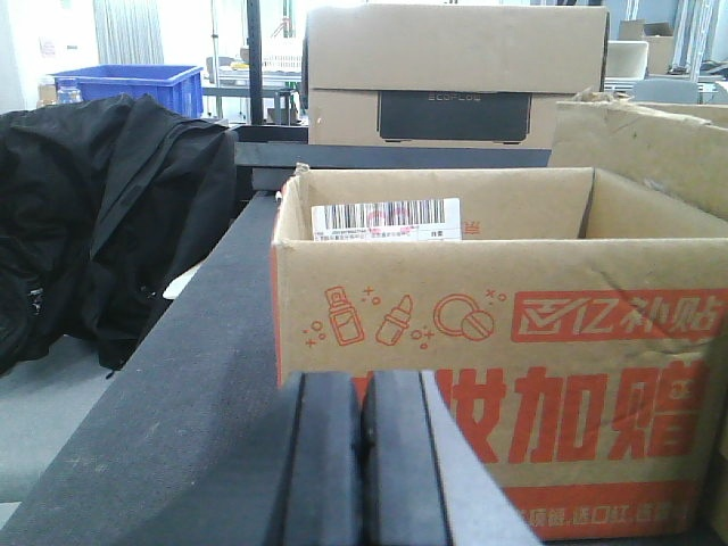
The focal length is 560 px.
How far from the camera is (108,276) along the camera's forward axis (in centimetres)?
95.5

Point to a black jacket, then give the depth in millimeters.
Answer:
(102, 217), 939 millimeters

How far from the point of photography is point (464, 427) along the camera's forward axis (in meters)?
0.263

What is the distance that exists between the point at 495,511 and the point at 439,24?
858 millimetres

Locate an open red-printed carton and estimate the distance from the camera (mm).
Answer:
[501, 340], 246 mm

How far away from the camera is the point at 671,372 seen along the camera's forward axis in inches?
10.03

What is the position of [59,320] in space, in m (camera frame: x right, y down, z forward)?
(-0.505, 0.125, 0.980)

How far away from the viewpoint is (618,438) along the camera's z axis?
0.873 ft

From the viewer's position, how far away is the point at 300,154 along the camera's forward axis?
2.870ft

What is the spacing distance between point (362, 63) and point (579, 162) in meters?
0.511

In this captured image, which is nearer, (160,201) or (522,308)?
(522,308)

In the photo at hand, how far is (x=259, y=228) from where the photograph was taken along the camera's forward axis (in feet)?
2.573

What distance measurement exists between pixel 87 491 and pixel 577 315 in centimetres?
28.3

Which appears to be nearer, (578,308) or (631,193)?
(578,308)

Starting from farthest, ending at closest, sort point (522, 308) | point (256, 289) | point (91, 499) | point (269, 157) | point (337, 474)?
point (269, 157)
point (256, 289)
point (91, 499)
point (522, 308)
point (337, 474)

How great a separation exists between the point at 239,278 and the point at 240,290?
3.3 cm

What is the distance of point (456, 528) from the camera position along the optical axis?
2.51 inches

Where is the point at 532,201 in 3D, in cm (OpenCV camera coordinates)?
(12.4, -3.2, 38.3)

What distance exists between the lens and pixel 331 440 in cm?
8.1
